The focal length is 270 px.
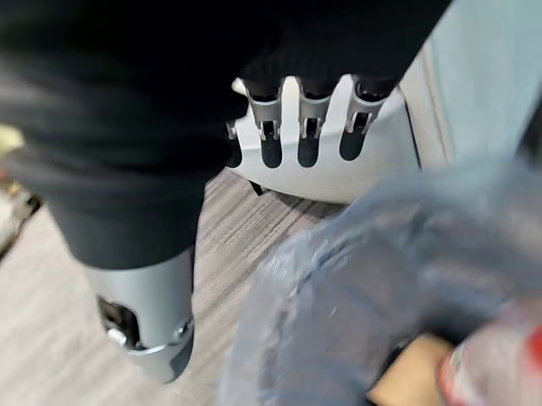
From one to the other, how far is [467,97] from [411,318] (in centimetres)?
21.8

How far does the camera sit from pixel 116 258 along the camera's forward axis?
7.3cm

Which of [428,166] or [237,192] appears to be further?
[237,192]

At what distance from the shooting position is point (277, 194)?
76.5cm

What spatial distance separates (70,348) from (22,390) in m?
0.217

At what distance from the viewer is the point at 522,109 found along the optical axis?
0.303 m

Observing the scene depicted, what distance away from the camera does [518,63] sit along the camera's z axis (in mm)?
265

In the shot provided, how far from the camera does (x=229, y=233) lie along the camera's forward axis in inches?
30.30

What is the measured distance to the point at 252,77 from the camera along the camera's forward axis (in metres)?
0.068

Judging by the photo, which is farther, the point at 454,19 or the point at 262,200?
the point at 262,200

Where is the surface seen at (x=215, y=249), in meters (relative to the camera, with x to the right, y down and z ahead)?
(-0.126, 0.101, 0.760)

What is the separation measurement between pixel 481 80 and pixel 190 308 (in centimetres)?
28.7

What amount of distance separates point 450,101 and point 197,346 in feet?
1.961

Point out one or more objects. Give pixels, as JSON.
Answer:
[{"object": "blue plastic bag", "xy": [381, 280]}]

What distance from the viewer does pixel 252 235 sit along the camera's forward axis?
712mm

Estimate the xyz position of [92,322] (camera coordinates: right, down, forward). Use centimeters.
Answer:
(-54.0, 35.1, 86.0)

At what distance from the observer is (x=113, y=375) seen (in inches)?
25.94

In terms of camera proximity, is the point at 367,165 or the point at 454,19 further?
the point at 367,165
